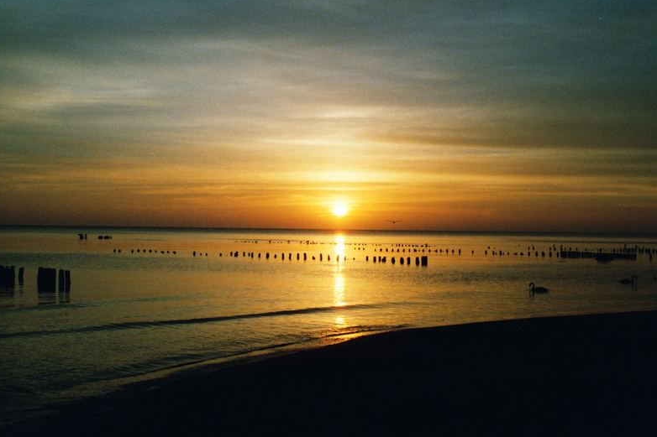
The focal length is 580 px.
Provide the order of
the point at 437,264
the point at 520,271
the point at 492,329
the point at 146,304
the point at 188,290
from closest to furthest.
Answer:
the point at 492,329 < the point at 146,304 < the point at 188,290 < the point at 520,271 < the point at 437,264

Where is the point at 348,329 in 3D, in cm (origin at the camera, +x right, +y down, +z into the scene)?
(75, 423, 2223)

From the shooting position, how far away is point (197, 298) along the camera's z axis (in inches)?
1287

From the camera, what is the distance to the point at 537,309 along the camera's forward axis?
94.5 ft

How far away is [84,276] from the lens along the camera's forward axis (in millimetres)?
45024

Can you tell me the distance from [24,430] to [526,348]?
1176cm

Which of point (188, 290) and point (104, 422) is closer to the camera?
point (104, 422)

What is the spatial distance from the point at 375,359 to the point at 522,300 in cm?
2024

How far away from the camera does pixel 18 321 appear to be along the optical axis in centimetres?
2327

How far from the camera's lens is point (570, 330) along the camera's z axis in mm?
18620

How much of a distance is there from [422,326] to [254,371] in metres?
10.7

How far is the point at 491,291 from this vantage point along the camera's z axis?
37.6 meters

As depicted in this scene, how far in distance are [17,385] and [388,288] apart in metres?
28.5

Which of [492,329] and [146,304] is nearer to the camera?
[492,329]

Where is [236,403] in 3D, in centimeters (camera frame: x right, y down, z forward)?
(-172, 346, 1090)

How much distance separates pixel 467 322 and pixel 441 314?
283cm

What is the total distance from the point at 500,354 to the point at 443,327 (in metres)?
6.13

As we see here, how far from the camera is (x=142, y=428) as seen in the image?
31.6ft

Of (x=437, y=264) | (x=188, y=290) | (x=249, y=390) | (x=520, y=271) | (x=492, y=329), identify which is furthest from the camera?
(x=437, y=264)

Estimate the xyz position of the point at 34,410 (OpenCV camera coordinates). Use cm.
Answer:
(-583, 381, 1153)

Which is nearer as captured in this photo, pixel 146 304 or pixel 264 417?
pixel 264 417

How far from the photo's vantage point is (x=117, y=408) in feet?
36.5

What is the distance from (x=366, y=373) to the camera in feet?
42.4
